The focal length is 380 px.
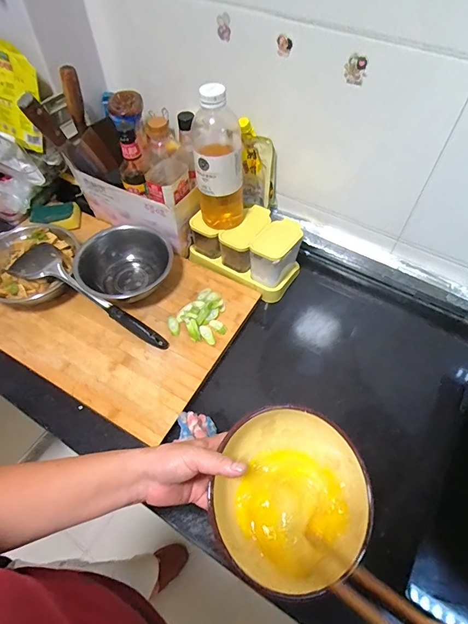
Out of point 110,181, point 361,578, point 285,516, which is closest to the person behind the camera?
point 361,578

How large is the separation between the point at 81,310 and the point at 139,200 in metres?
0.235

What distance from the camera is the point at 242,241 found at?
692 mm

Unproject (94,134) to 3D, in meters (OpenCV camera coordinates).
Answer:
(-0.278, -0.354, 0.748)

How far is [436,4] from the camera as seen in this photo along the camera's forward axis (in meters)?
1.337

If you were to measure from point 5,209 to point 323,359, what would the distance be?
29.40 inches

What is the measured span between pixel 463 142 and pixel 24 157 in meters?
0.783

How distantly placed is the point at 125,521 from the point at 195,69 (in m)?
1.246

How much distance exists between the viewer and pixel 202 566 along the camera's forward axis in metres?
1.082

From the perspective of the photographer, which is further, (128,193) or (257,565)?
(128,193)

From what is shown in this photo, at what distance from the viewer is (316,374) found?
0.660 metres

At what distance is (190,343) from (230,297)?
125 mm

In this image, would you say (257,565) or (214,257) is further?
(214,257)

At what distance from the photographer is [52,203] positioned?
0.833 m

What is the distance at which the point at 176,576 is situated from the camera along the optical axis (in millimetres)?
1071

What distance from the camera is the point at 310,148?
2.603 ft

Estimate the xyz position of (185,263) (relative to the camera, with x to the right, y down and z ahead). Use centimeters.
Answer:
(-9.8, -9.8, 76.1)

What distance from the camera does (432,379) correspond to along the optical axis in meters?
0.659

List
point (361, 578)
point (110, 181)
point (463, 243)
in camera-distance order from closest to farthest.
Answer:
point (361, 578) < point (463, 243) < point (110, 181)

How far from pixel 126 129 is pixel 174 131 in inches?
6.82

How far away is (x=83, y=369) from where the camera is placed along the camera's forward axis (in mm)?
637

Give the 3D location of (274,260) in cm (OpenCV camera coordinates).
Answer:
(7.0, -9.1, 65.8)

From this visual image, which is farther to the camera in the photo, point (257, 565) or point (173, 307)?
point (173, 307)
